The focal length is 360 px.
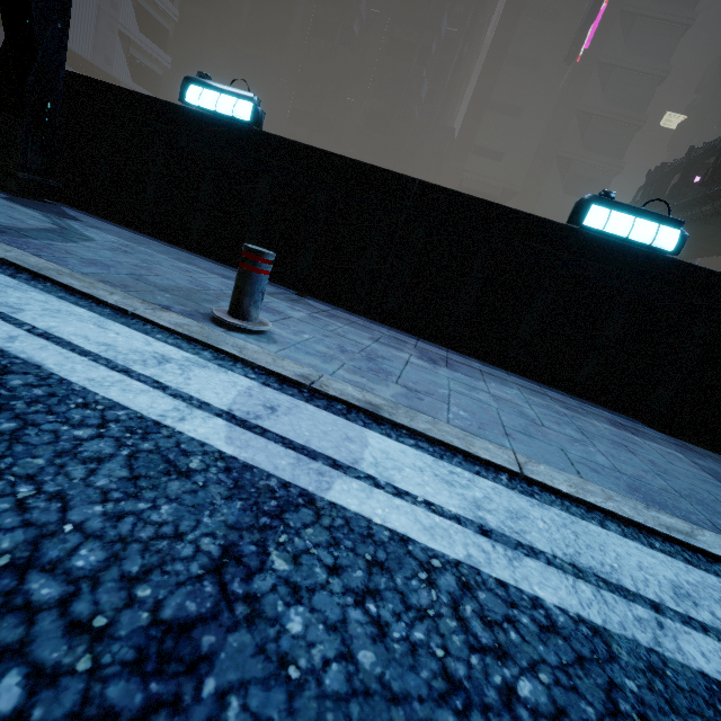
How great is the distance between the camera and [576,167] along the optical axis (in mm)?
52406

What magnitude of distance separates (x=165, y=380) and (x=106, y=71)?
215ft

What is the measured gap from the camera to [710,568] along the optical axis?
5.61 ft

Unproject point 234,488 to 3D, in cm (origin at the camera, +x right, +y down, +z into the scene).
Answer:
(-39, 40, 113)

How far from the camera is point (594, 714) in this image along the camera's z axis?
83 cm

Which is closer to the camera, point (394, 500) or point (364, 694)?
point (364, 694)

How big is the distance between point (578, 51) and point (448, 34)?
1799 centimetres

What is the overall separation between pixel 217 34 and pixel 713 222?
74906 millimetres

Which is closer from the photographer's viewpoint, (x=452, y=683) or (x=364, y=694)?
(x=364, y=694)

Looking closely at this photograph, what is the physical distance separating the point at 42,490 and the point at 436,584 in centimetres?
107

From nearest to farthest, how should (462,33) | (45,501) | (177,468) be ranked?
(45,501)
(177,468)
(462,33)

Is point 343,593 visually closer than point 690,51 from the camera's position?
Yes

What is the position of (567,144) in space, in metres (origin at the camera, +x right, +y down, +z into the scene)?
(29.60, -30.89, 51.62)

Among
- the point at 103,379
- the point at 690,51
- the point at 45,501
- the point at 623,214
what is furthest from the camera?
the point at 690,51

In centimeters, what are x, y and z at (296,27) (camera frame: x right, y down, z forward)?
(-1000, -5232, 5666)

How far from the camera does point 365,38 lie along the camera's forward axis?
54969mm

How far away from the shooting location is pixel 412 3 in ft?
162

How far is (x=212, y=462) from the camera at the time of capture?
1.21 m

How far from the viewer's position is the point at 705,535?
75.7 inches

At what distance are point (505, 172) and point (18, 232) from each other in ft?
206

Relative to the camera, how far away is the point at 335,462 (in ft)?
4.77

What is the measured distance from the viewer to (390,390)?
2535mm

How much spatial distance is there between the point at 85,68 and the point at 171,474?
69.0m
